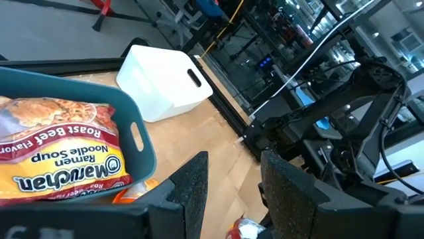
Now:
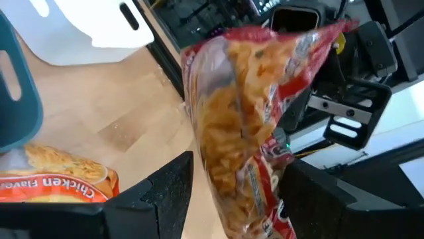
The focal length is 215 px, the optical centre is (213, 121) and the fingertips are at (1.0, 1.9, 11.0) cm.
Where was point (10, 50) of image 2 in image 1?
[137, 121]
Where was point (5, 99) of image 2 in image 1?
[135, 151]
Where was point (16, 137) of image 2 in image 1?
[143, 175]
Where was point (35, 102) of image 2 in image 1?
[151, 152]
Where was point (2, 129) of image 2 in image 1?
[134, 169]
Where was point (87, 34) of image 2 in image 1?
[171, 102]
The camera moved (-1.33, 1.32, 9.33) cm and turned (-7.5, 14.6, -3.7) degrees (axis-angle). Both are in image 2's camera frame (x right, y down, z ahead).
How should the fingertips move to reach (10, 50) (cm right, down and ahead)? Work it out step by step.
Match in image 1: (137, 121)
Lens distortion: small
With the camera's turn undone = (137, 121) rotated by (7.5, -14.6, 3.7) degrees = (67, 83)
Disparity in x = 67 - 10 = 57 px
Pixels from centre = 67 - 213 = -146 px
Depth = (focal length × move right - pixels from centre × move ahead) / disparity = (215 × (-1.33) - (-146) × 9.33) / 57 = (-285.95 - (-1362.18)) / 57 = 1076.23 / 57 = 18.9 cm
Right of the camera ≈ -18.1 cm
Down from the camera ≈ -6.3 cm
From the fingertips = (right, down, depth) - fingertips = (-18.1, -6.3, 18.9) - (1.0, 1.9, 11.0) = (-19.1, -8.2, 7.9) cm
Between the fingers? no
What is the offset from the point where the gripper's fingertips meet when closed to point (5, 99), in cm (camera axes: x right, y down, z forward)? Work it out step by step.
Match in image 1: (135, 151)
Lens distortion: small
With the camera's turn undone = (135, 151) rotated by (7.5, -14.6, 3.7) degrees = (65, 117)
Disparity in x = 65 - 5 = 60 px
Pixels from centre = 65 - 213 = -148 px
Depth = (focal length × move right - pixels from centre × move ahead) / disparity = (215 × (-1.33) - (-148) × 9.33) / 60 = (-285.95 - (-1380.84)) / 60 = 1094.89 / 60 = 18.2 cm
Right of the camera ≈ -17.9 cm
Down from the camera ≈ -1.9 cm
From the fingertips = (right, down, depth) - fingertips = (-17.9, -1.9, 18.2) - (1.0, 1.9, 11.0) = (-18.9, -3.8, 7.2) cm
Between the fingers? no
